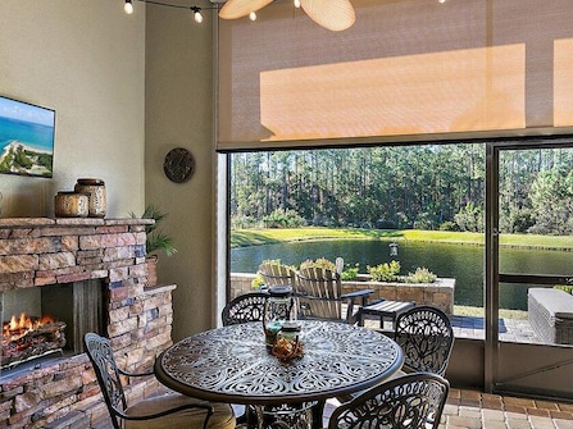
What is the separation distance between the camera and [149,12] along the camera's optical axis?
184 inches

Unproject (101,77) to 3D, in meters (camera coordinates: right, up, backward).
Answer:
(-1.62, 1.22, -4.25)

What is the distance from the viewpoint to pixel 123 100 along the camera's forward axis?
450 centimetres

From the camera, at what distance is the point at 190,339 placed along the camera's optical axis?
2668 mm

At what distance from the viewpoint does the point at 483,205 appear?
11.8ft

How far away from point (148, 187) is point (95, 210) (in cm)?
115

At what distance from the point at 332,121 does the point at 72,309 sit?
8.10 feet

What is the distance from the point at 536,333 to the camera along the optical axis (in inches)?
137

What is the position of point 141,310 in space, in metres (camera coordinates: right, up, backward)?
(-1.19, -0.79, -4.01)

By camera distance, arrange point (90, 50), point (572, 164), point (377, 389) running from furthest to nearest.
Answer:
point (90, 50) → point (572, 164) → point (377, 389)

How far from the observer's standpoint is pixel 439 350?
9.13ft

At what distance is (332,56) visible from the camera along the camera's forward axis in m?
3.88

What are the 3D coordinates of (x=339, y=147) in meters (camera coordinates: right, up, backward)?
(0.46, 0.58, -3.94)

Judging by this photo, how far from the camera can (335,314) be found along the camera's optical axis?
13.5 feet

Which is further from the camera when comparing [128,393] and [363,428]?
[128,393]

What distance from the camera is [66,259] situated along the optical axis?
11.1 ft

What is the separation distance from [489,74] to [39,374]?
3.76 metres

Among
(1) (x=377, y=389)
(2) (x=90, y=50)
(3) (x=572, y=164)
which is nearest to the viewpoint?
(1) (x=377, y=389)

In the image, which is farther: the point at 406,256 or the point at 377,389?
the point at 406,256

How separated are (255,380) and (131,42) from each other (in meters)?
3.73

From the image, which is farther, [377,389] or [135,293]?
[135,293]

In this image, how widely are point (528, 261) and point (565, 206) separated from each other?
20.1 inches

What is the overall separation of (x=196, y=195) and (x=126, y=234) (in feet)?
2.83
